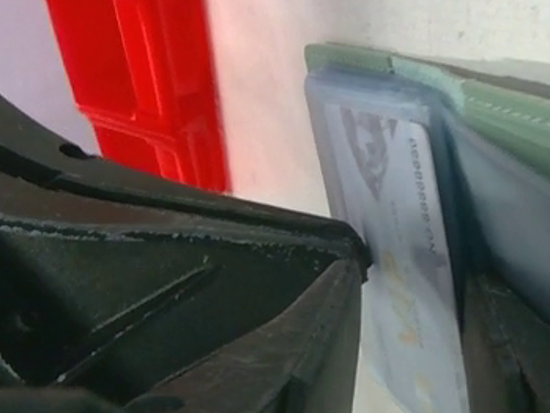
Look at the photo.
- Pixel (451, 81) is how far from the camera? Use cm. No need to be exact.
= 13
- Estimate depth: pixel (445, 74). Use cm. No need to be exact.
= 13
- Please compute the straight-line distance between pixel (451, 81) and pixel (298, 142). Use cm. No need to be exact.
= 15
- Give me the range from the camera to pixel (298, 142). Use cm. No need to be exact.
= 28
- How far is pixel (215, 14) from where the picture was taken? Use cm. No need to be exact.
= 37
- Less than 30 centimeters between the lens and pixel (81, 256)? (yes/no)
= yes
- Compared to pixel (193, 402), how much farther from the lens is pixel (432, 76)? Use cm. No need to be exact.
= 6
